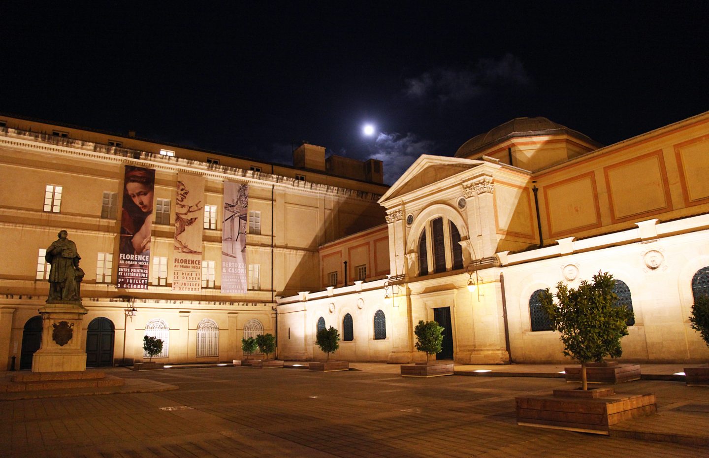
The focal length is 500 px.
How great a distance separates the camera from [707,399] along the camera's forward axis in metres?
9.98

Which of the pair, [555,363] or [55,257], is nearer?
[55,257]

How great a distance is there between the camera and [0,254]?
3123 cm

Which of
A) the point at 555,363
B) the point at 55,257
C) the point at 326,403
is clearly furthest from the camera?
the point at 555,363

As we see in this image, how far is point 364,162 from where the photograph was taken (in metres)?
53.5

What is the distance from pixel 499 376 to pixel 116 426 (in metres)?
14.1

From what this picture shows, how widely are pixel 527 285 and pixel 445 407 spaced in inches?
546

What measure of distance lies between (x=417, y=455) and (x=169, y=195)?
34945 millimetres

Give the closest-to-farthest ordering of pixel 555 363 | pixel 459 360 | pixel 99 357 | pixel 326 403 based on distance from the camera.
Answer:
pixel 326 403, pixel 555 363, pixel 459 360, pixel 99 357

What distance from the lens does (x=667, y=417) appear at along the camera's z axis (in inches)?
320

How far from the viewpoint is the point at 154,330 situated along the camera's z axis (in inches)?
1387

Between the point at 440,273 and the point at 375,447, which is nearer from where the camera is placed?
the point at 375,447

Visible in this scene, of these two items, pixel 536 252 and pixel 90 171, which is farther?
pixel 90 171

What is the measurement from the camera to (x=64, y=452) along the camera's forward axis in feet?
22.6

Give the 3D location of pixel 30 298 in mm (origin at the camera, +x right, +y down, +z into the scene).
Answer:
(-20297, 4368, 31047)

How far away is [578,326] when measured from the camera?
30.7ft

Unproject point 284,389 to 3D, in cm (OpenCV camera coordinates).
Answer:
(-222, 513, 1579)

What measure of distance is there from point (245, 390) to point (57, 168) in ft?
86.5

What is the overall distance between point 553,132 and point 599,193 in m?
6.55

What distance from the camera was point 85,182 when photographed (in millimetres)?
34656

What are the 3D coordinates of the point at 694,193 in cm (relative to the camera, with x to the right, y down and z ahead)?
(1499, -155, 2180)

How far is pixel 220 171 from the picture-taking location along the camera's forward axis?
131ft

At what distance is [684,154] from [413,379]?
16005 mm
